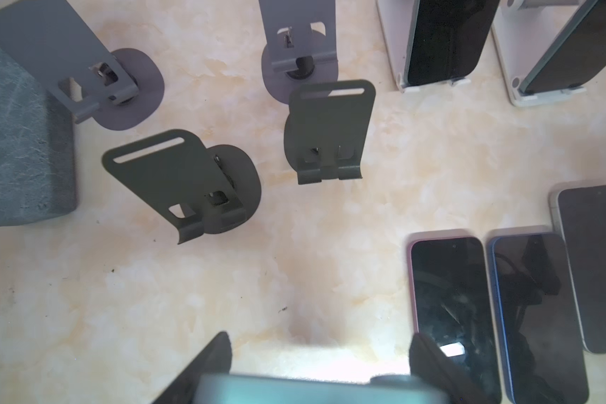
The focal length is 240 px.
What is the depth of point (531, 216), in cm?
24.0
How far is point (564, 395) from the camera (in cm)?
21.3
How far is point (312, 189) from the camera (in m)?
0.24
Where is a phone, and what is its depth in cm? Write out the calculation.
Position in the image: (533, 297)
Opposite edges: (497, 326), (577, 316)
Apparent span = √((577 − 497)² + (326 − 316)²) = 81 px
Real span ≈ 7.6 cm
Distance = focal length × real span ÷ apparent span = 240 × 7.6 ÷ 81 = 22.5 cm
